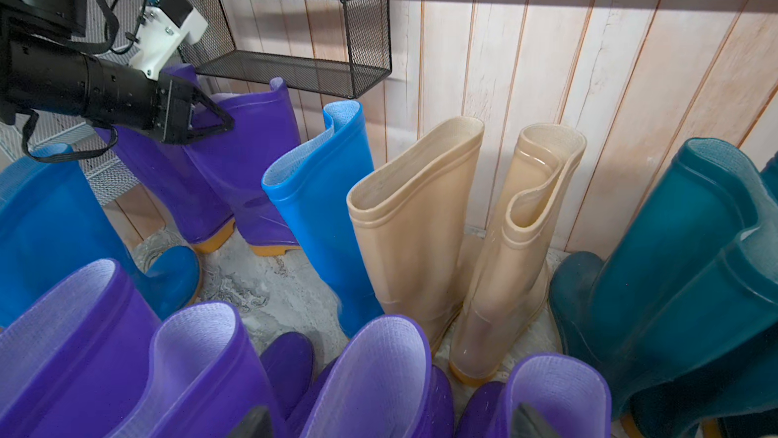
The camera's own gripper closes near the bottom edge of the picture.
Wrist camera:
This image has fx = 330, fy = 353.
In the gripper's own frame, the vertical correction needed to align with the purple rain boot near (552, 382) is 4 centimetres down.
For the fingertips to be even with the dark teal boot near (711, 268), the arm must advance 13 centimetres.
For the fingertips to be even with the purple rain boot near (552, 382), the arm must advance 5 centimetres.
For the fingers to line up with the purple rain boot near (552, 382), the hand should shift 8 centimetres right.
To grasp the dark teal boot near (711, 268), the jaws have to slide right.
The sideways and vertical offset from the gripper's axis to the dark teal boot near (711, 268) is 21 centimetres right and 3 centimetres down.
